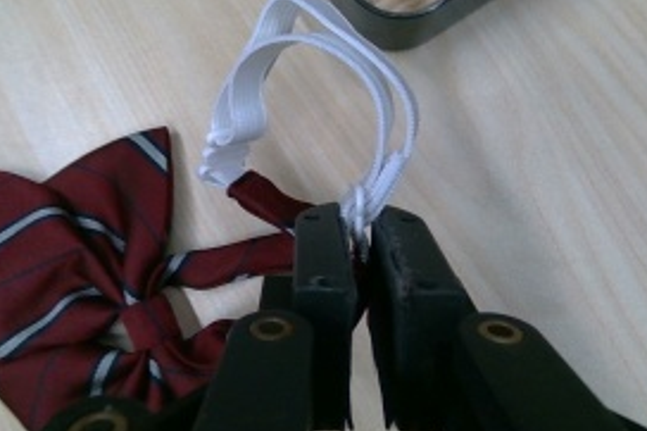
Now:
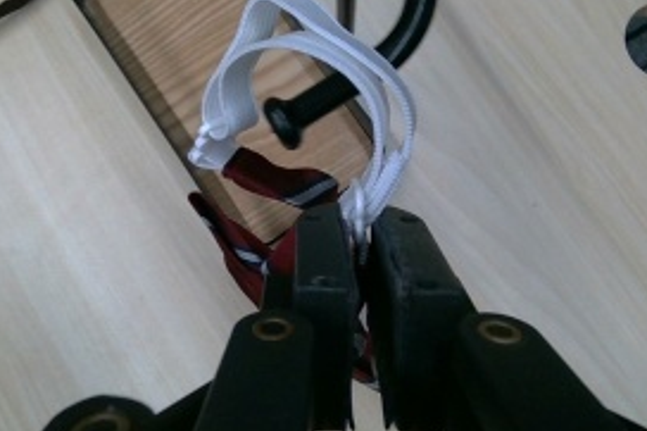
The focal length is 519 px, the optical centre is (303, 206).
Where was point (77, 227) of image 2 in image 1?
[102, 24]
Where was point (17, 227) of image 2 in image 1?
[12, 24]
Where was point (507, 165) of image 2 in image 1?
out of view
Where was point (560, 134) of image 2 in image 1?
out of view
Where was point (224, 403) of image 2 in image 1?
on the gripper
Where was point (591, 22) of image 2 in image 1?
out of view
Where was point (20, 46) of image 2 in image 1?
out of view
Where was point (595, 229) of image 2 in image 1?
out of view
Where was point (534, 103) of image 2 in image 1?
out of view
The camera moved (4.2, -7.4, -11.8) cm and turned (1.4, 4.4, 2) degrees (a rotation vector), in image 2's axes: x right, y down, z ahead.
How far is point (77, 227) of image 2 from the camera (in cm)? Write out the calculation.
Same point in image 1: (102, 24)
Lens distortion: small
With the camera's turn undone = (102, 24) rotated by (-1.4, -4.4, -2) degrees = (50, 40)
Disparity in y = 40 - 227 = -187 px
Pixels from centre = 40 - 206 = -166 px
Depth = (focal length × move down - pixels from centre × move ahead) / disparity = (519 × (-7.4) - (-166) × (-11.8)) / (-187) = (-3840.6 - 1958.8) / (-187) = -5799.4 / (-187) = 31.0 cm
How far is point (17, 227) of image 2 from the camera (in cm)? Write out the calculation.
Same point in image 1: (12, 24)
Lens distortion: small
With the camera's turn undone = (12, 24) rotated by (-1.4, -4.4, -2) degrees = (-46, 41)
Disparity in y = 41 - 227 = -186 px
Pixels from centre = 41 - 206 = -165 px
Depth = (focal length × move down - pixels from centre × move ahead) / disparity = (519 × (-7.4) - (-165) × (-11.8)) / (-186) = (-3840.6 - 1947) / (-186) = -5787.6 / (-186) = 31.1 cm
